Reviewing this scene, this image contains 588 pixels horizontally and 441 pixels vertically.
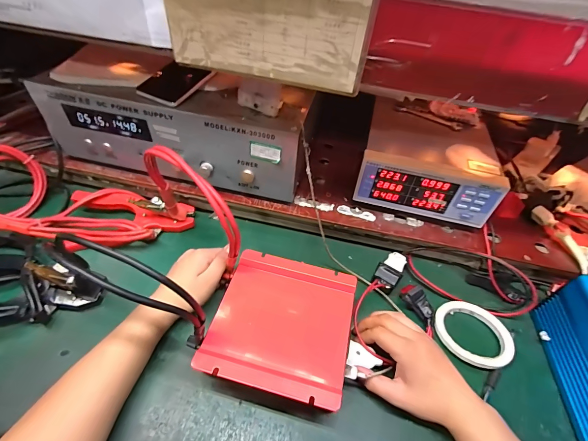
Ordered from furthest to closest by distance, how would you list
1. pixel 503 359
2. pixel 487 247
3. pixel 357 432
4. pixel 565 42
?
pixel 487 247 > pixel 503 359 > pixel 357 432 > pixel 565 42

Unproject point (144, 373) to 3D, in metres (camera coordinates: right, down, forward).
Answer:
(-0.188, 0.193, 0.386)

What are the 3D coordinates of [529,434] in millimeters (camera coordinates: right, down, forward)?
(283, 257, 367)

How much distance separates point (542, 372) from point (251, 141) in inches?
20.39

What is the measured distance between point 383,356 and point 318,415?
109 millimetres

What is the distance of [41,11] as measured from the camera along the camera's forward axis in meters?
0.352

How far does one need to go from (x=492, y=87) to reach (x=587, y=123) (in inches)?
4.34

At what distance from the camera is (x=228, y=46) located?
1.108 feet

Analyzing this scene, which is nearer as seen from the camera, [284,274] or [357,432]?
[357,432]

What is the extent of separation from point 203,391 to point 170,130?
365mm

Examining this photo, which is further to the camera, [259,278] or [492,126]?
[492,126]

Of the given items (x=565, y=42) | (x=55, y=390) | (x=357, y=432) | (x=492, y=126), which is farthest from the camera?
(x=492, y=126)

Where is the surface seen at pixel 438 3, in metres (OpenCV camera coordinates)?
(0.129, -0.194, 0.274)

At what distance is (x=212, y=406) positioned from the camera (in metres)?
0.366

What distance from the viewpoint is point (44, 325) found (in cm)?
41.2

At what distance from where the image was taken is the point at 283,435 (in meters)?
0.351

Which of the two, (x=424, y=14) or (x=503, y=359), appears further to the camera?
(x=503, y=359)

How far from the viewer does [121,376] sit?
0.339 m

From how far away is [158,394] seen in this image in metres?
0.371

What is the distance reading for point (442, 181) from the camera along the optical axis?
45.8 cm

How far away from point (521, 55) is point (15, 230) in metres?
0.693

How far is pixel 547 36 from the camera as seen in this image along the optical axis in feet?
0.904

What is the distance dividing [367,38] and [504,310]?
433 mm
